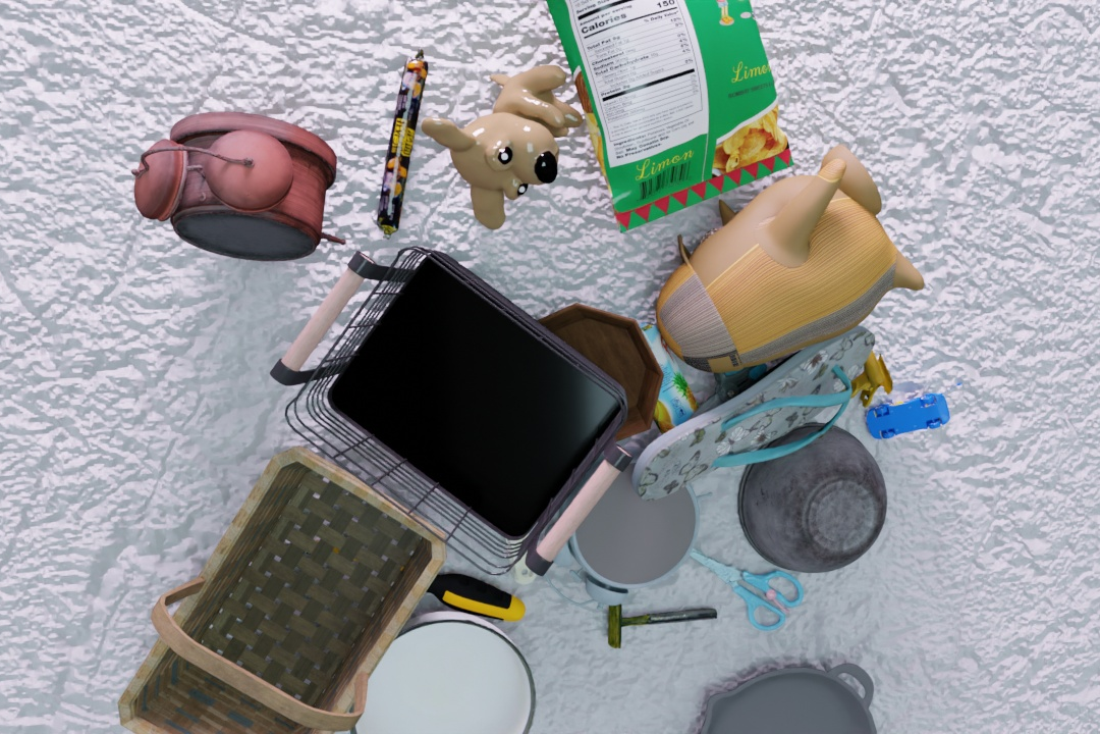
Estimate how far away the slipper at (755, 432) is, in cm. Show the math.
Edge pixels: (635, 490), (872, 349)
Actual size across the line of sight ~ 23.9 cm
Size in the image = sqrt((872 - 635)**2 + (490 - 349)**2) = 276 px
Focal length ~ 930 px
Distance from the camera = focal length * actual size / size in the image = 930 * 23.9 / 276 = 80.5 cm
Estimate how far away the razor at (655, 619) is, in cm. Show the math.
Edge pixels: (606, 617), (716, 617)
Actual size across the line of sight ~ 10.2 cm
Size in the image = 716 - 606 = 110 px
Distance from the camera = focal length * actual size / size in the image = 930 * 10.2 / 110 = 86.2 cm
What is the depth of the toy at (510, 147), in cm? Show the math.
Edge pixels: (449, 151), (566, 73)
Actual size across the line of sight ~ 11.2 cm
Size in the image = sqrt((566 - 449)**2 + (151 - 73)**2) = 141 px
Distance from the camera = focal length * actual size / size in the image = 930 * 11.2 / 141 = 73.9 cm
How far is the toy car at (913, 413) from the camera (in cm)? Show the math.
Edge pixels: (866, 426), (948, 407)
Actual size across the line of sight ~ 8.1 cm
Size in the image = sqrt((948 - 866)**2 + (426 - 407)**2) = 84 px
Distance from the camera = focal length * actual size / size in the image = 930 * 8.1 / 84 = 89.7 cm
